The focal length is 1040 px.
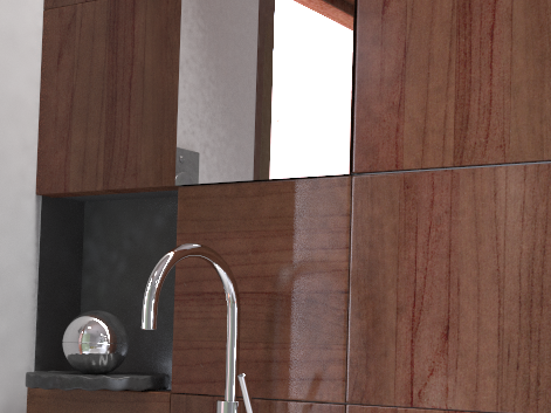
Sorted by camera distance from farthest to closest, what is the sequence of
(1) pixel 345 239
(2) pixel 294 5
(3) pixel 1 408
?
(3) pixel 1 408 > (2) pixel 294 5 > (1) pixel 345 239

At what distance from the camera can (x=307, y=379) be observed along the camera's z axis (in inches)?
57.2

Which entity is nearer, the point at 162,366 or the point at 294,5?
the point at 294,5

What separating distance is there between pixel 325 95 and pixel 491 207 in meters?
0.31

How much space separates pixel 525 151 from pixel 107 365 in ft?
2.46

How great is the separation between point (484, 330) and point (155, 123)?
0.66 metres

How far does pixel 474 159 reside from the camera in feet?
4.40

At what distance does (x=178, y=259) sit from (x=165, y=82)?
396 mm

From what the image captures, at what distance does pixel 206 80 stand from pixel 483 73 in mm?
463

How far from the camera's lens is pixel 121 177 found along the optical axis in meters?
1.71

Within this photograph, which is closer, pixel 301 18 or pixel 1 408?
pixel 301 18

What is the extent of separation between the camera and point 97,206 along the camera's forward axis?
190 centimetres

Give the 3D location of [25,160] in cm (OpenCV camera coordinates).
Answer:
(-41, -7, 181)

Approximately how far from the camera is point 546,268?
1.26 m

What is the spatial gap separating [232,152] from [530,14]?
0.49 metres

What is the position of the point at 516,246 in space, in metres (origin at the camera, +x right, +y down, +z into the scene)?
(0.30, 0.05, 1.29)

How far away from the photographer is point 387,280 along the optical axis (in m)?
1.40

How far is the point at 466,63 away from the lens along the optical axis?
1364 mm

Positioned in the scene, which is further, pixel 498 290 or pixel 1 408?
pixel 1 408

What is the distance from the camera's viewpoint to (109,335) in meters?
1.65

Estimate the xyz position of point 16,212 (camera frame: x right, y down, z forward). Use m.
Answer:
(-0.42, 0.01, 1.79)

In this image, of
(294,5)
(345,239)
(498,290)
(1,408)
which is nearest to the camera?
(498,290)

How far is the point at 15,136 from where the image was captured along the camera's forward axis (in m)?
1.80
